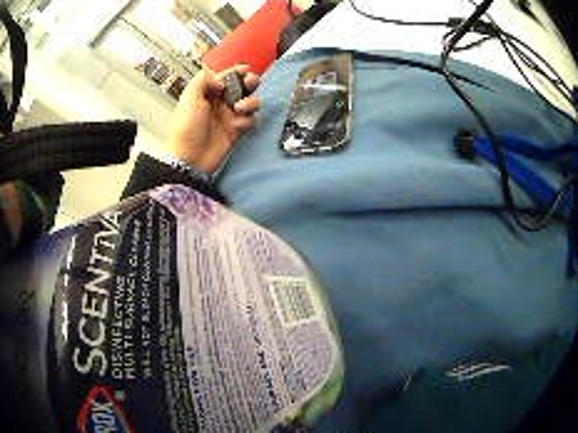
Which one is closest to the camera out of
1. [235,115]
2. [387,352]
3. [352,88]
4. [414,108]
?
[387,352]

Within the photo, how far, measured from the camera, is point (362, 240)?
0.406ft

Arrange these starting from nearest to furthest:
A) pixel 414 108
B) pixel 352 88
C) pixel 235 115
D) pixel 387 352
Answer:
1. pixel 387 352
2. pixel 414 108
3. pixel 352 88
4. pixel 235 115

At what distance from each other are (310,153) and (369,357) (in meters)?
0.160

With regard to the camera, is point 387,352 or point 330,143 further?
point 330,143

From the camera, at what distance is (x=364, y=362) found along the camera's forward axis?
0.095 meters

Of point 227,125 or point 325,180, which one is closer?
point 325,180

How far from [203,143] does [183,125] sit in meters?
0.033

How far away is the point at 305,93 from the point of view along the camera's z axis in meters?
0.203

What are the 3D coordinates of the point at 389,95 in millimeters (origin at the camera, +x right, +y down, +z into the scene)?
(95, -106, 145)

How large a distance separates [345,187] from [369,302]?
76mm

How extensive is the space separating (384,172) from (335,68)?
172 mm

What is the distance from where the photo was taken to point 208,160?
0.223m

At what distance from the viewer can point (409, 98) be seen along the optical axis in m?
0.130

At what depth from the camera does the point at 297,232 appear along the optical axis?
150mm

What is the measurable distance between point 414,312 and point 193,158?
25.3 centimetres

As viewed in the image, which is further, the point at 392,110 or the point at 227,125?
the point at 227,125

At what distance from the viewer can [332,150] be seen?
157 mm

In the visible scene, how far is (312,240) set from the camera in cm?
14.1

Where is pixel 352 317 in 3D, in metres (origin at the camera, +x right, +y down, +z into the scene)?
(0.040, 0.061, 0.109)

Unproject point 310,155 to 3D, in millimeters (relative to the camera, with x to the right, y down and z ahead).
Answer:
(20, -54, 168)

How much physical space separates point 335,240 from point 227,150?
0.605 ft

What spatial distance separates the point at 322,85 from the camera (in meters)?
0.194
